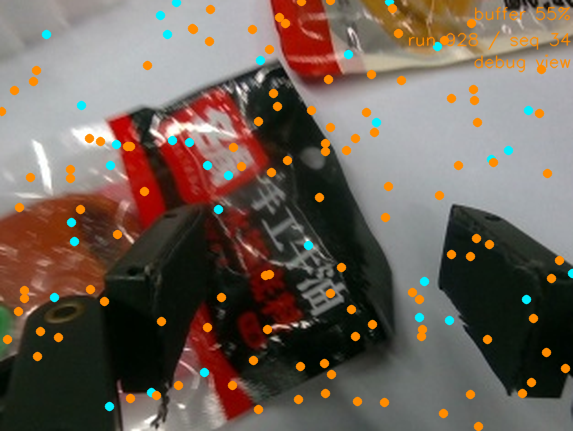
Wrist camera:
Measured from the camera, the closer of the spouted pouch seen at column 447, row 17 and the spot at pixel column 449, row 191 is the spot at pixel column 449, row 191.
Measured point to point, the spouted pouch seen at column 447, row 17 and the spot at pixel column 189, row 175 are 0.122 m apart.
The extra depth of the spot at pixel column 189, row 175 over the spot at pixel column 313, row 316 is 0.028 m.
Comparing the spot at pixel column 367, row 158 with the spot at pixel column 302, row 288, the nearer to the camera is the spot at pixel column 302, row 288.
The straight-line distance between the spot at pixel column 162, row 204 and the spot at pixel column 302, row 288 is 0.052 m.
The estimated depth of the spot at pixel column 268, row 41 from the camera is 0.188 m.
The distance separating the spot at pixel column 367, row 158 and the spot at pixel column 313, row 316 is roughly 0.067 m.
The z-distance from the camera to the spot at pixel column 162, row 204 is 0.125 m.
